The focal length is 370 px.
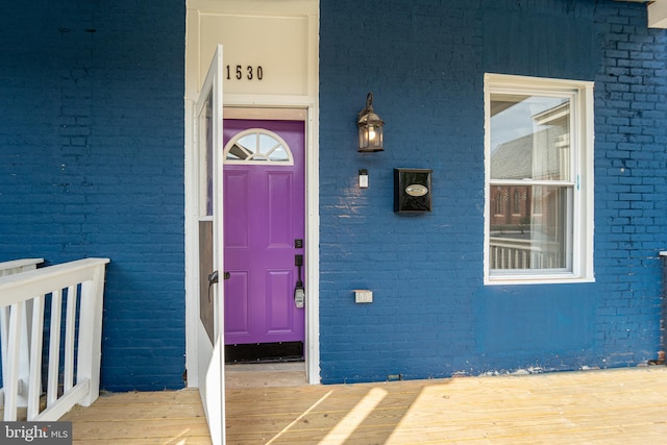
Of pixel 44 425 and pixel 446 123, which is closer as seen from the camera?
pixel 44 425

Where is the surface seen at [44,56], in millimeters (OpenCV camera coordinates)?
(-1939, -1111, 2465)

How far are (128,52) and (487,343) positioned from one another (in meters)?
3.31

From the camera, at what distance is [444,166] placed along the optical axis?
8.98 ft

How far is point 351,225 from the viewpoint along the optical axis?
8.76ft

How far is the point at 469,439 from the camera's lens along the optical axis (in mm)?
2021

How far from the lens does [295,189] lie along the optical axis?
3002mm

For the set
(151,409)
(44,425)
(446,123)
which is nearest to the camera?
(44,425)

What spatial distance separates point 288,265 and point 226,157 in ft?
3.26

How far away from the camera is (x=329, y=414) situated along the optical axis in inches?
89.4

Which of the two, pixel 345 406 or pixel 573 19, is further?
pixel 573 19

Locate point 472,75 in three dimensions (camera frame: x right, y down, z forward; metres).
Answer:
(1.04, -1.10, 2.76)

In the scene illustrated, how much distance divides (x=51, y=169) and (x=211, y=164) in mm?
1219

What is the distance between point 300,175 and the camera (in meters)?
3.00

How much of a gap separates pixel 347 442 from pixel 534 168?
95.0 inches

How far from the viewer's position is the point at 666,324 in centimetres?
297

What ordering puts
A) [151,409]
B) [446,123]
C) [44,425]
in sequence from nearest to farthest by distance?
[44,425] → [151,409] → [446,123]

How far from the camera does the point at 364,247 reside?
2.68 m

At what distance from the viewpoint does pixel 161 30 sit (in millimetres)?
2535

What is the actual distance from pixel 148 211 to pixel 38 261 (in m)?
0.75

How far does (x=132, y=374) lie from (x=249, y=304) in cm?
92

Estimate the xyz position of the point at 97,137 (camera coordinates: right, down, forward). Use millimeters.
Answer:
(-1603, -580, 2496)

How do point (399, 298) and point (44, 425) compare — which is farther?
point (399, 298)
